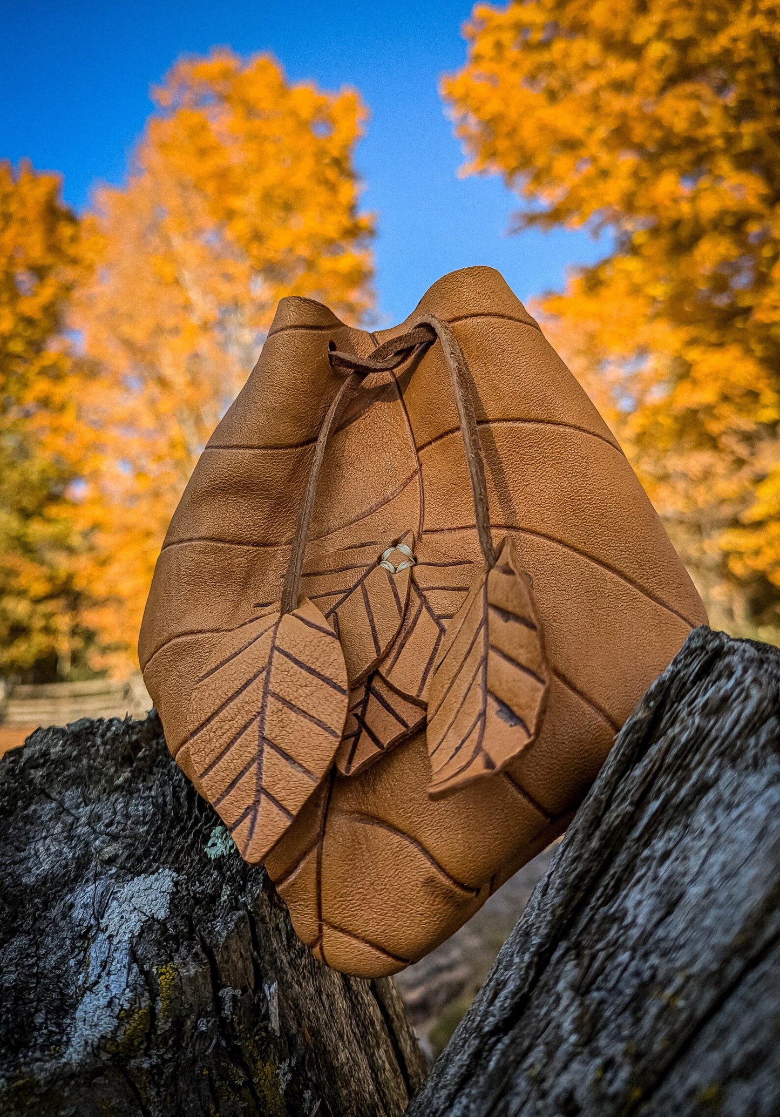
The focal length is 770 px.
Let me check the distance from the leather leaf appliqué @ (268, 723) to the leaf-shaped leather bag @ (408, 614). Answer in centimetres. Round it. 4 centimetres
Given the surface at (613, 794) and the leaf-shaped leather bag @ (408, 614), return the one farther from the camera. the leaf-shaped leather bag @ (408, 614)
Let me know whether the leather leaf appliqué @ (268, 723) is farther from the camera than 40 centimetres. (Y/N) N
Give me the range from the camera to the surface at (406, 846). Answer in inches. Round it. 7 inches
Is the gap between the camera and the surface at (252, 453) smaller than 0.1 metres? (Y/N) N
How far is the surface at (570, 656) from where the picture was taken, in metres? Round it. 0.18 metres
